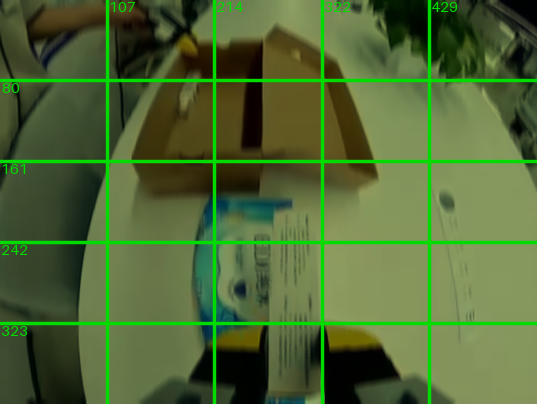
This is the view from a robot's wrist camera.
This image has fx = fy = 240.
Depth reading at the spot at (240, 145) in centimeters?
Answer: 35.9
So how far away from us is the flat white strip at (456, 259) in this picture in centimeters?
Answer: 28.8
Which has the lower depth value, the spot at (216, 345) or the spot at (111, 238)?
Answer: spot at (216, 345)
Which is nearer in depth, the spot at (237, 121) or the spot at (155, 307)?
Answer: spot at (155, 307)
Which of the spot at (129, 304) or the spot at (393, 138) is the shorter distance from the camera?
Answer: spot at (129, 304)
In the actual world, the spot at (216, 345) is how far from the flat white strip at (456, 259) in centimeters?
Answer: 38.8
